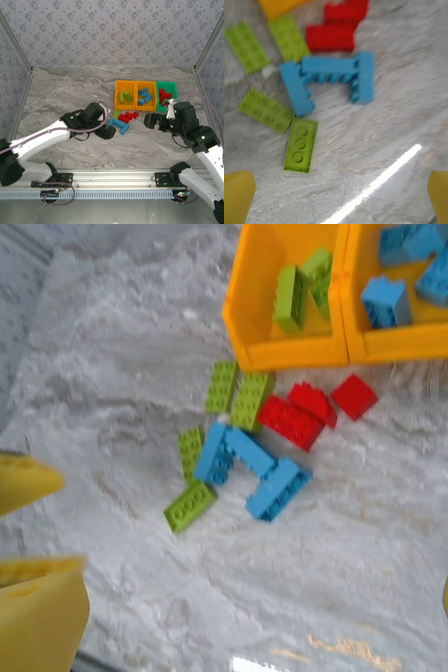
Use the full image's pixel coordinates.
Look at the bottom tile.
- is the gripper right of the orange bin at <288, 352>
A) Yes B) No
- B
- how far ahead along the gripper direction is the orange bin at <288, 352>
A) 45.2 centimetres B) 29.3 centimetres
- B
